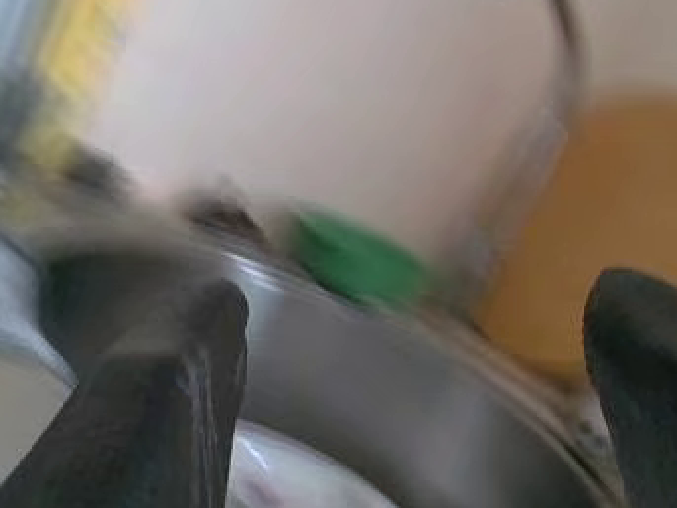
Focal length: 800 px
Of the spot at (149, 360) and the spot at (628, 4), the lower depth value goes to the spot at (149, 360).
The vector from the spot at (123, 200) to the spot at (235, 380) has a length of 56.0cm.
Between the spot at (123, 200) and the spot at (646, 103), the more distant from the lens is the spot at (646, 103).
